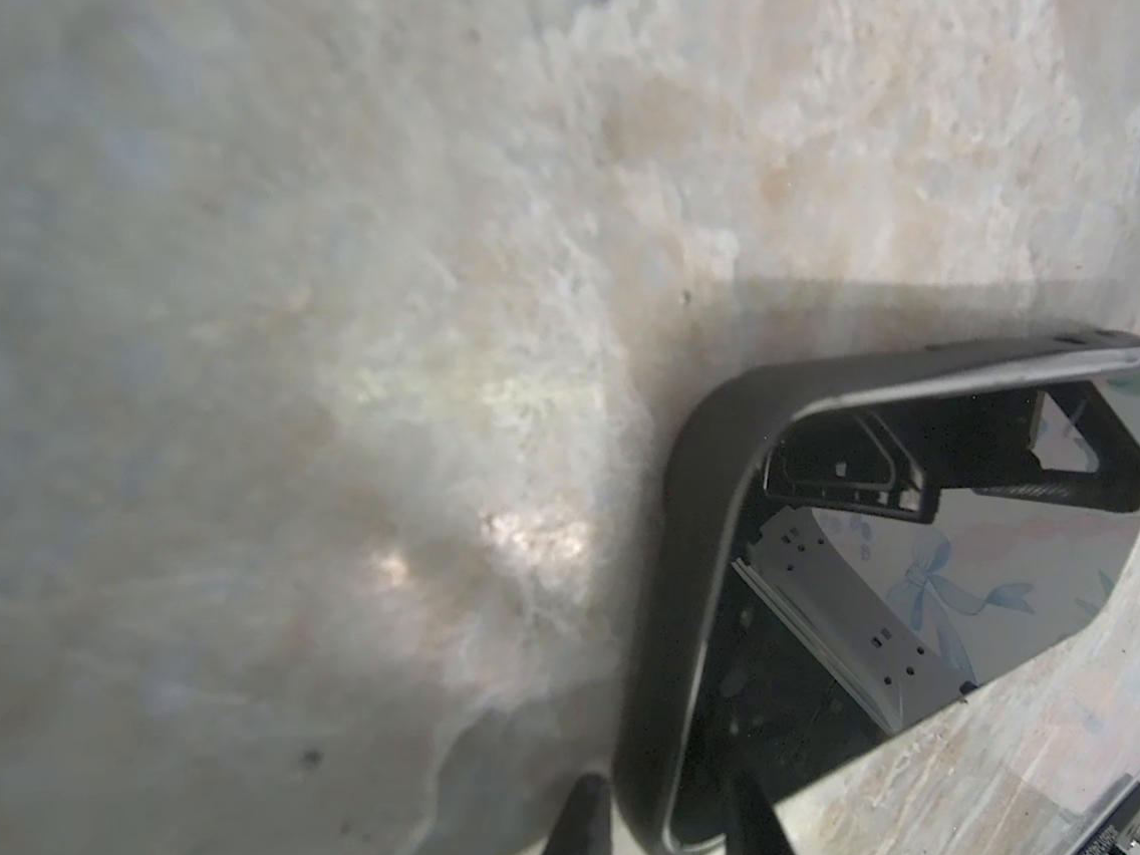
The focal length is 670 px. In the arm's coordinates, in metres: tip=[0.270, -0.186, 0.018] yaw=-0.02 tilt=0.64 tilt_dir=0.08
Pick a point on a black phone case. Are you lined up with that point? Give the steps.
Black phone case: pixel (664, 599)
Going straight down, the gripper lands at: (660, 812)
Error right in the image ~ 0.004 m
Error up in the image ~ 0.029 m
Image right, in the arm's axes = (cos(yaw), sin(yaw)) = (cos(-0.02), sin(-0.02)) = (1.000, -0.020)
Image up, in the arm's axes = (-sin(yaw), cos(yaw)) = (0.020, 1.000)
Move = error right * image right + error up * image up = 0.004 * (1.000, -0.020) + 0.029 * (0.020, 1.000) = (0.005, 0.029) m
Goal = tip + move = (0.270, -0.186) + (0.005, 0.029) = (0.275, -0.157) m
Distance to move = sqrt(0.005**2 + 0.029**2) = 0.029 m
Lined up (within 0.02 m)? 0.029 >= 0.02, so no
